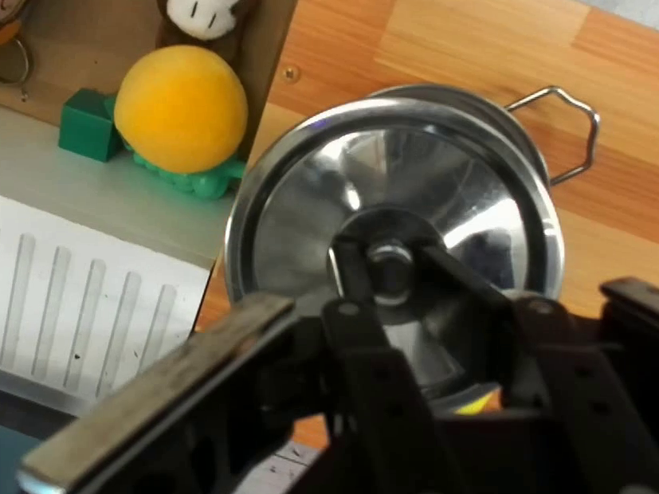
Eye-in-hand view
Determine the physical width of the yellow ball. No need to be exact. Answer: 65 millimetres.
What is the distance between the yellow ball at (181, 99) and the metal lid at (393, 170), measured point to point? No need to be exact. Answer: 146 millimetres.
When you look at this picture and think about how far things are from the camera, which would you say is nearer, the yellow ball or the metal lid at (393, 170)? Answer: The metal lid.
